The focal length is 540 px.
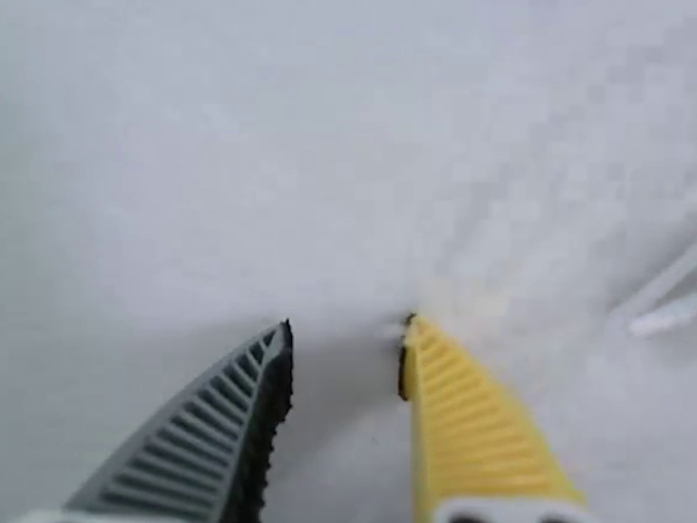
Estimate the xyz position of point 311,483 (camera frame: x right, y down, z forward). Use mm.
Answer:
(-11, 65, 160)

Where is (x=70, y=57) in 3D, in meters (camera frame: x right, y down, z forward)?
(-0.067, -0.049, 0.131)

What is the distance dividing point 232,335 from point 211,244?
0.026m

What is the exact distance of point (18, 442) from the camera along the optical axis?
16.5 cm

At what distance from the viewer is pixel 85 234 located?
0.472 feet

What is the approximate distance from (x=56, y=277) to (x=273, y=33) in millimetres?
87

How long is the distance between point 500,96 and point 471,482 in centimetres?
8.4

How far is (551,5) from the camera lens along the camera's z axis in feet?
0.391

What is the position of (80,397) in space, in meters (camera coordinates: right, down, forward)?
(-0.078, 0.040, 0.159)

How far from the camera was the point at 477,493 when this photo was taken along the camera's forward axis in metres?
0.084

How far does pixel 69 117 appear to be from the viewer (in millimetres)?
135

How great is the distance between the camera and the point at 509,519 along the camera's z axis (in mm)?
77

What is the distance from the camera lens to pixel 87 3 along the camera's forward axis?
127mm

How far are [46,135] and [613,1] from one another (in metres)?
0.136

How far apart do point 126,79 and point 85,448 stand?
0.109 metres

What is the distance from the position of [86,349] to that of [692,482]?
171mm

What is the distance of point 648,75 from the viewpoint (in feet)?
0.397

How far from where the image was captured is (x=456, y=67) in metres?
0.124
